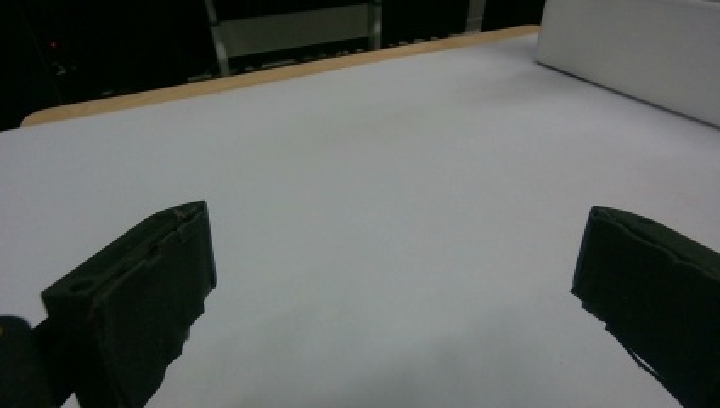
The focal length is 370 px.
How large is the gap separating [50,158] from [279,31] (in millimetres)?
1556

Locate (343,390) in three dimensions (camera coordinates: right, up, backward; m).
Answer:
(-0.007, -0.080, -0.158)

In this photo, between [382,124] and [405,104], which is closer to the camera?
[382,124]

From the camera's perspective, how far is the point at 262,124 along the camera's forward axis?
0.343m

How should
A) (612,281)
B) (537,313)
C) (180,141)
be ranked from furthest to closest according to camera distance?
1. (180,141)
2. (537,313)
3. (612,281)

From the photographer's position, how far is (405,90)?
0.402 metres

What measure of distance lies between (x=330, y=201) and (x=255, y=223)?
0.052 metres

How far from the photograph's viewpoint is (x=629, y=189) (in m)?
0.267

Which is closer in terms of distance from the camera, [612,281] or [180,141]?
[612,281]

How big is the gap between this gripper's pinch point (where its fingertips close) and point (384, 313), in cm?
8.8

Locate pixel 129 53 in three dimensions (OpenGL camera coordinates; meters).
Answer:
(-0.984, 0.646, -1.563)

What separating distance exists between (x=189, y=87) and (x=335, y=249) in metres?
0.358

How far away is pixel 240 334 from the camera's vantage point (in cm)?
17.8

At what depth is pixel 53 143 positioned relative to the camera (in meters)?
0.317

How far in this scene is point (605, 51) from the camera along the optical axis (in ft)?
1.280

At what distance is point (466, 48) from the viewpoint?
52.1cm

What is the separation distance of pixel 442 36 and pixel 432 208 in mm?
2613

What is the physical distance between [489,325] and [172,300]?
154 millimetres

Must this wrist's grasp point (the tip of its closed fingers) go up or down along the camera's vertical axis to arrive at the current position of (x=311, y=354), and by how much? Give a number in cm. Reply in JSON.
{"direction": "down", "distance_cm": 6.2}

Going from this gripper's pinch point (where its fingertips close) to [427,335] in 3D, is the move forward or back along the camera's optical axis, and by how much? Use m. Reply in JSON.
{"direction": "forward", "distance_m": 0.064}

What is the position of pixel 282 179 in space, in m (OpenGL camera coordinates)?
(-0.058, 0.019, -0.277)

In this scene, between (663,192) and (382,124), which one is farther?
(382,124)

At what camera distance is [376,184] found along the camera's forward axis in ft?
0.891

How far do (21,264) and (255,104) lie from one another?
23.3cm

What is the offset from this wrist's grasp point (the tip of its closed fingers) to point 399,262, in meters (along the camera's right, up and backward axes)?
(0.013, -0.026, -0.100)

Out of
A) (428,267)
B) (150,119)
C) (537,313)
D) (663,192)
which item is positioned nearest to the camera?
(537,313)

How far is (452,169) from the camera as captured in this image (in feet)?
0.941
